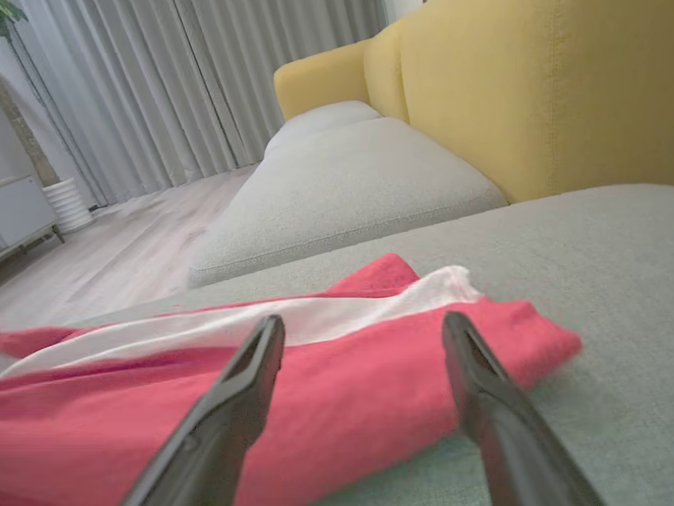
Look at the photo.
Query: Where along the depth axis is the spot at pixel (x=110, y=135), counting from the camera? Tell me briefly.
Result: The spot at pixel (x=110, y=135) appears at a camera distance of 359.0 cm.
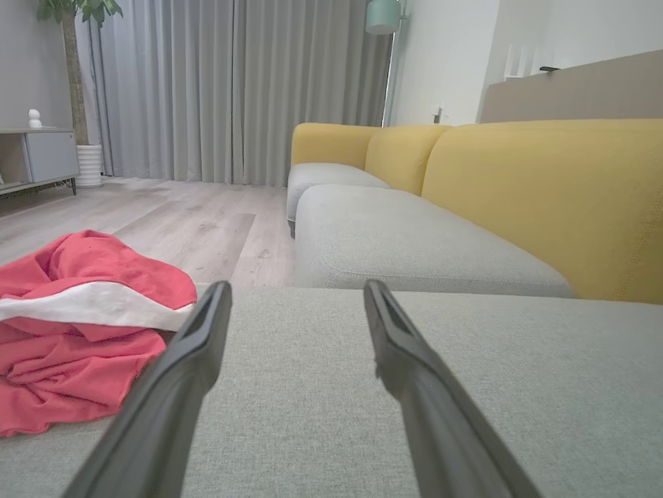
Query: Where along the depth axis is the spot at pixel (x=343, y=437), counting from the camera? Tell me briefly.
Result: The spot at pixel (x=343, y=437) appears at a camera distance of 23.6 cm.
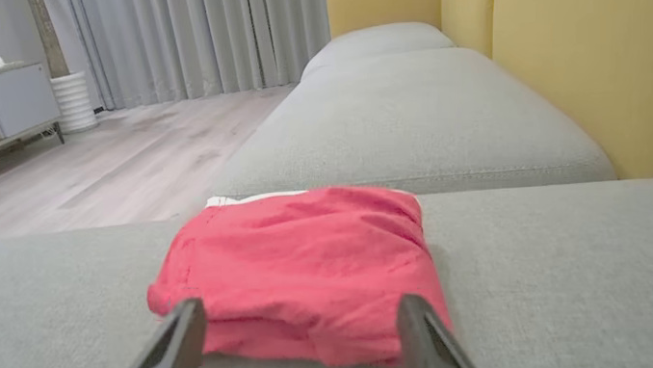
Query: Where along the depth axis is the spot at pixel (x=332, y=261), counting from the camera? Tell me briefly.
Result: The spot at pixel (x=332, y=261) appears at a camera distance of 25.4 cm.
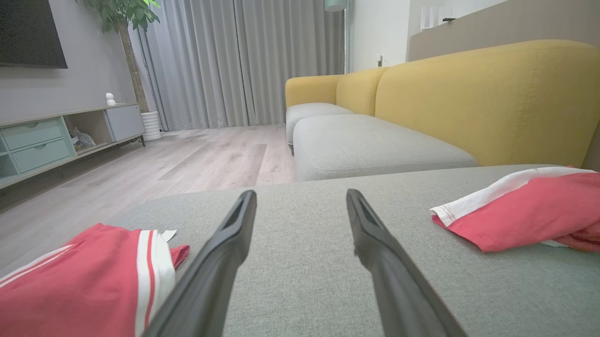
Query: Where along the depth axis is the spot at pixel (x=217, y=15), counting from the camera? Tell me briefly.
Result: The spot at pixel (x=217, y=15) appears at a camera distance of 313.9 cm.
